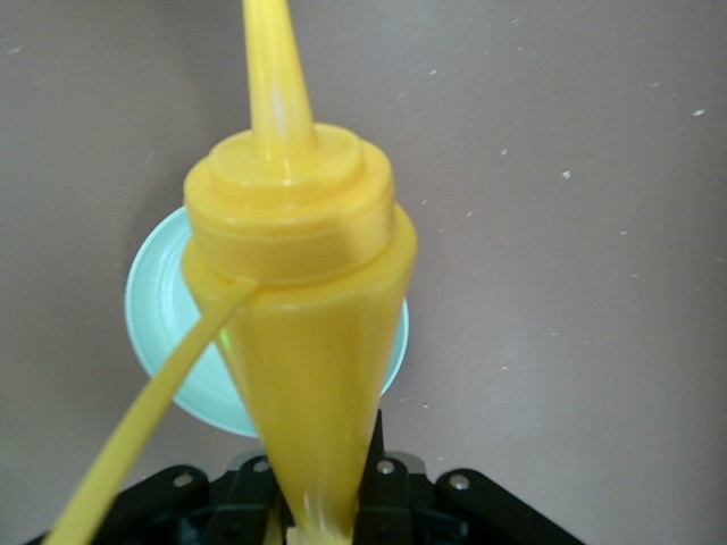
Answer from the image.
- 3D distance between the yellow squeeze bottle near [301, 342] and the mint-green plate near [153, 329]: 0.27 meters
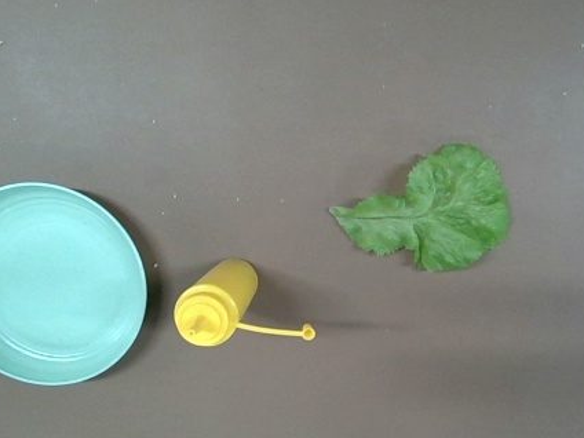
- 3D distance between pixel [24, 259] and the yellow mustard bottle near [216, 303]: 0.26 meters
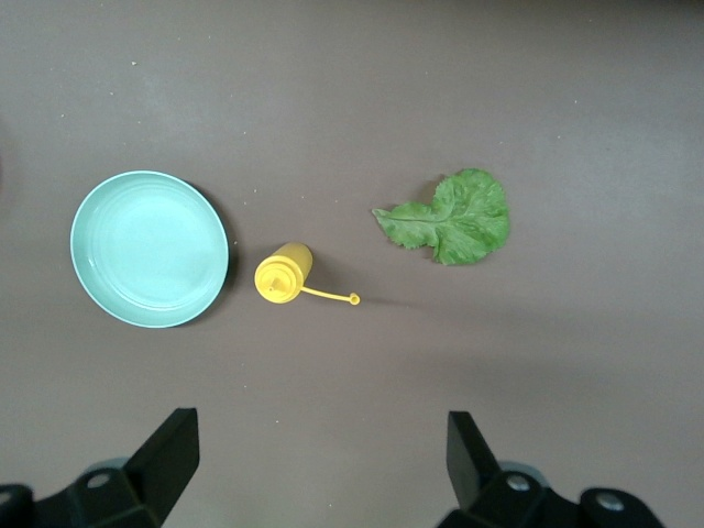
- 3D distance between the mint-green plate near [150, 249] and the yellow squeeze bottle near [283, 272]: 0.24 meters
